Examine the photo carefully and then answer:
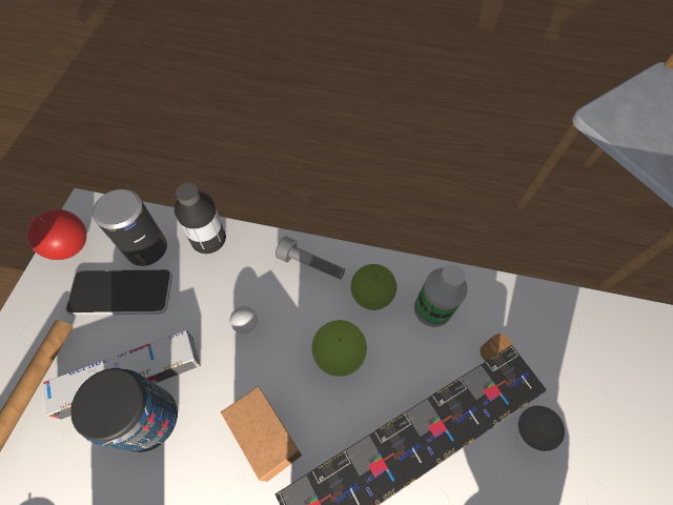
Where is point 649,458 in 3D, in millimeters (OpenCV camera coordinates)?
(417, 274, 594)

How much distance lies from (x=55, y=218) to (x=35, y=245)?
4.8 centimetres

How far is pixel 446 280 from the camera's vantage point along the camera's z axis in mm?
571

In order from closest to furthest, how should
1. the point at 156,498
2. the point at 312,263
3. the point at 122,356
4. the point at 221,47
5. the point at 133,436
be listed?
1. the point at 133,436
2. the point at 156,498
3. the point at 122,356
4. the point at 312,263
5. the point at 221,47

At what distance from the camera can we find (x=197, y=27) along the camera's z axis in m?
2.05

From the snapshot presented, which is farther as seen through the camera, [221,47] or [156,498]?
[221,47]

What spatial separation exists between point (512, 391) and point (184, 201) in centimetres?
46.8

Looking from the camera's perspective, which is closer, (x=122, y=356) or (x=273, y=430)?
(x=273, y=430)

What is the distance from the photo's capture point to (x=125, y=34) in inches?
79.50

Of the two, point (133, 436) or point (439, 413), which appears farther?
point (133, 436)

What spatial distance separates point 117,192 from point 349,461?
1.563 ft

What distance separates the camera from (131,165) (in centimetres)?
167.3

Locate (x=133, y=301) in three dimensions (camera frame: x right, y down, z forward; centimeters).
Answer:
(-30.6, 7.4, 66.9)

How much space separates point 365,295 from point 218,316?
0.739 feet

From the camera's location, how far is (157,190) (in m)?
1.62

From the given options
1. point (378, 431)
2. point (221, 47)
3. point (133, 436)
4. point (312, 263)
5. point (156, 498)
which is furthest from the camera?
point (221, 47)

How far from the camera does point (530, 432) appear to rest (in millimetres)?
564

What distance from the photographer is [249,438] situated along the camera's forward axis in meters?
0.51

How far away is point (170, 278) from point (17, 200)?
1278 mm

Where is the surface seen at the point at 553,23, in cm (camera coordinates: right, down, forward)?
(104.2, -109.7, 213.5)

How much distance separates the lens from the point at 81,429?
47.3cm

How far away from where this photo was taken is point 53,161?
1.67m

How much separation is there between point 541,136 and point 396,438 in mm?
1710
